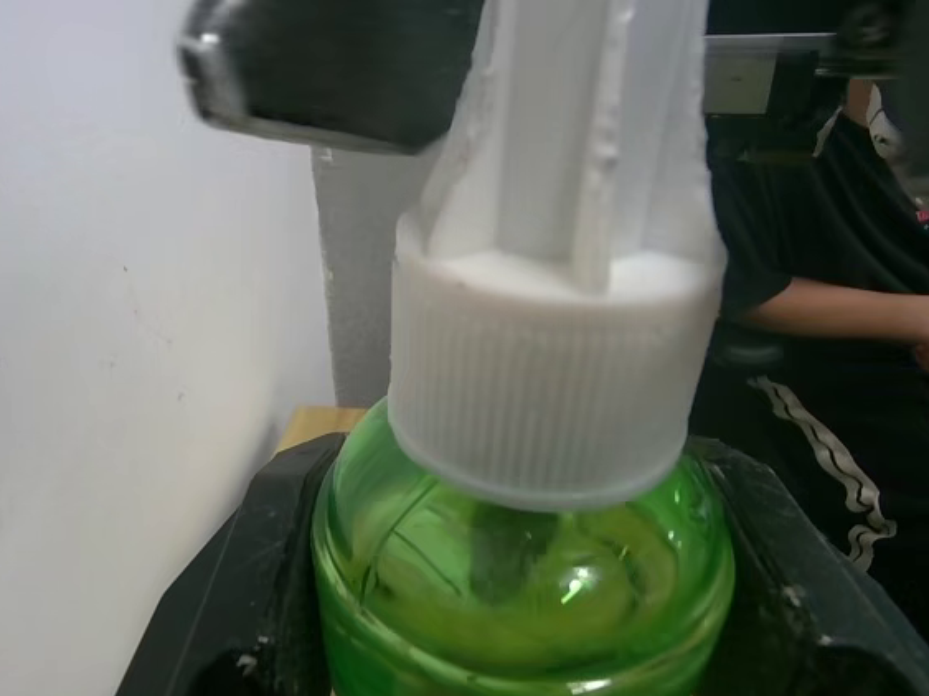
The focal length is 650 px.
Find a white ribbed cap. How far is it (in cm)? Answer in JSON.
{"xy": [560, 268], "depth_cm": 5.4}
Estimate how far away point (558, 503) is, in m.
0.059
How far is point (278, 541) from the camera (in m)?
0.065
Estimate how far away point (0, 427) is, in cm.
23.7
